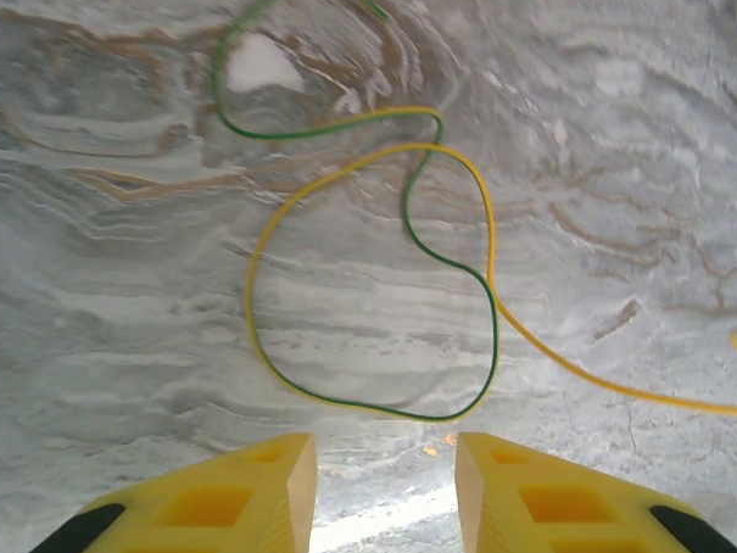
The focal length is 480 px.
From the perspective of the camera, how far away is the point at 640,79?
0.597 ft

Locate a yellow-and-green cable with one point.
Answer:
(349, 168)

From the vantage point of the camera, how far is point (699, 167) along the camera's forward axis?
188mm

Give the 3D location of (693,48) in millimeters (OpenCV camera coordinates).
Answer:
(133, -94, 191)

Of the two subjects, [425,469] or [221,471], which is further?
[425,469]

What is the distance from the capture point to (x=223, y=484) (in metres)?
0.07

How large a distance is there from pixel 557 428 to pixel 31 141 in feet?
0.59

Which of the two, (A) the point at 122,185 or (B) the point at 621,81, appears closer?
(A) the point at 122,185

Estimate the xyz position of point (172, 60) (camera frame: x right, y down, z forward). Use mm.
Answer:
(-55, -60, 134)

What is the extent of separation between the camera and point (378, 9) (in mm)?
152

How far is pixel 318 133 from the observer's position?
0.474 feet

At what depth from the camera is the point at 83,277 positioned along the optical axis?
125mm

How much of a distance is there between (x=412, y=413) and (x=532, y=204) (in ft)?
0.27

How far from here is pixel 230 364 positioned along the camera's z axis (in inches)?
5.27

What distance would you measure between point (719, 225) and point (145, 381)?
217 millimetres

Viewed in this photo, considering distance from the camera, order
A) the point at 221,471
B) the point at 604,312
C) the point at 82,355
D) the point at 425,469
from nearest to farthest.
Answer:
the point at 221,471 < the point at 82,355 < the point at 425,469 < the point at 604,312

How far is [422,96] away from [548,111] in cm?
4.9

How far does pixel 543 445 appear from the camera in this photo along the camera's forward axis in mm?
161
